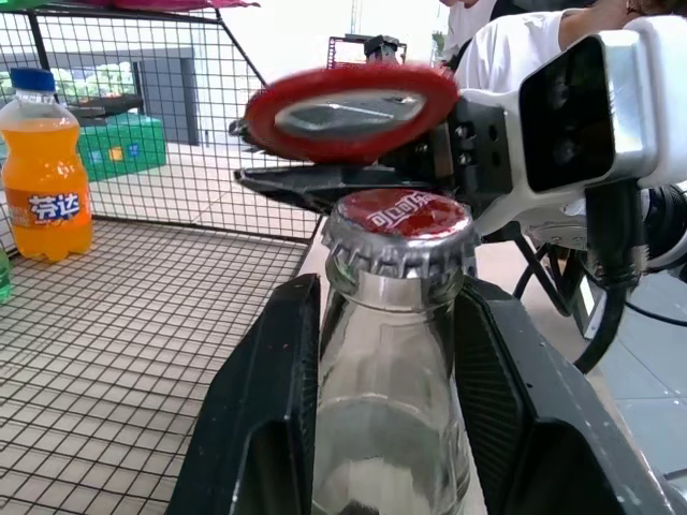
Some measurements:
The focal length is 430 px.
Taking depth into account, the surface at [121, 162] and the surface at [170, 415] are 46.4 centimeters apart.
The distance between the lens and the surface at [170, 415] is 24.4 centimeters.
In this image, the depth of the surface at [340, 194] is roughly 13.7 centimeters.
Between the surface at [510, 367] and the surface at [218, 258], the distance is 37.6 centimeters.
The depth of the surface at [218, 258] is 41.1 centimeters.
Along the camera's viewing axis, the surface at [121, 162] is 58.8 centimeters out.
